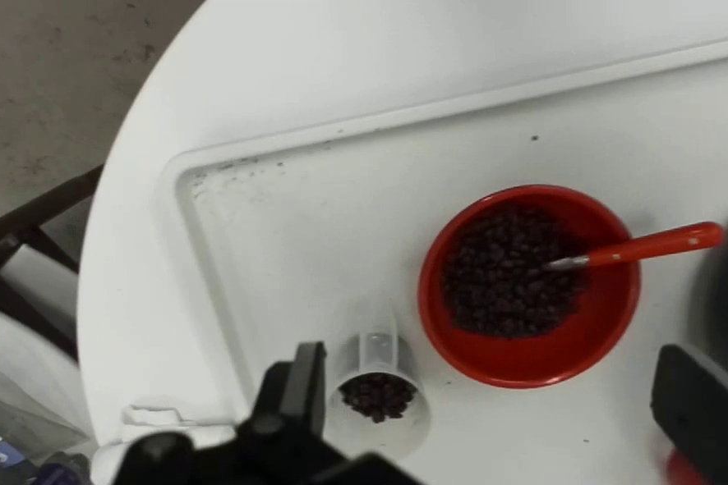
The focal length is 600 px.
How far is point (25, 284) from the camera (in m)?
0.858
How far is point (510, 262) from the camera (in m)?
0.469
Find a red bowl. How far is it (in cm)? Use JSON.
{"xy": [504, 361], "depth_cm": 49.3}
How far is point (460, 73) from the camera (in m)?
0.445
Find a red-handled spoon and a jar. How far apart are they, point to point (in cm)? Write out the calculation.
Red-handled spoon: at (656, 243), depth: about 41.4 cm
Jar: at (377, 352), depth: about 47.1 cm
Offset in the image plane: about 20.7 cm
Depth offset = 47.1 - 41.4 = 5.7 cm
Distance = sqrt(offset in the image plane^2 + depth offset^2) = sqrt(20.7^2 + 5.7^2) = 21.5 cm
